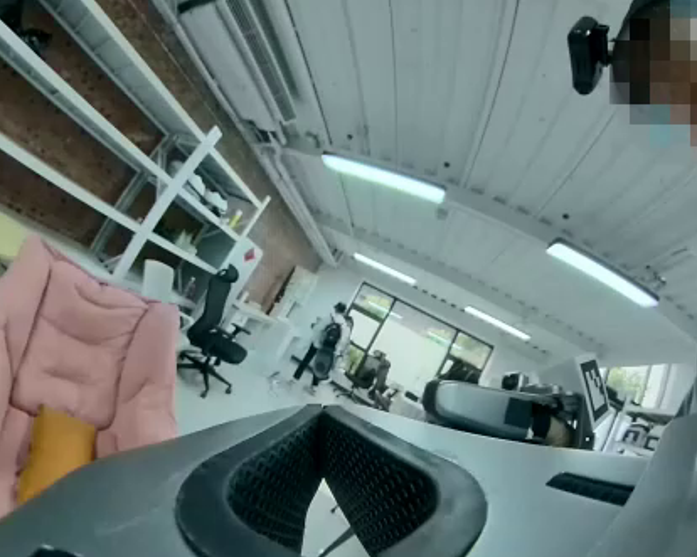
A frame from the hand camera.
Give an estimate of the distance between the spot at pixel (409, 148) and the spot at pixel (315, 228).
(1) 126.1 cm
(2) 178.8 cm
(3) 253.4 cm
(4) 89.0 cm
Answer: (3)
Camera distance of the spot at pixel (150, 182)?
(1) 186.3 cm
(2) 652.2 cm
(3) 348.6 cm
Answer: (1)
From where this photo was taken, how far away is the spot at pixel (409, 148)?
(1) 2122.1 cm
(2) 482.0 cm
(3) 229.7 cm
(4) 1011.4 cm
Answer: (3)
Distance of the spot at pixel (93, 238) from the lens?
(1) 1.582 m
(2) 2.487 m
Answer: (1)
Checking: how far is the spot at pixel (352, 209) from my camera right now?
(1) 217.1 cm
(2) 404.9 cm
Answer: (2)
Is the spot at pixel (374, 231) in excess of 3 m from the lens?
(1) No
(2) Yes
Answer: (2)
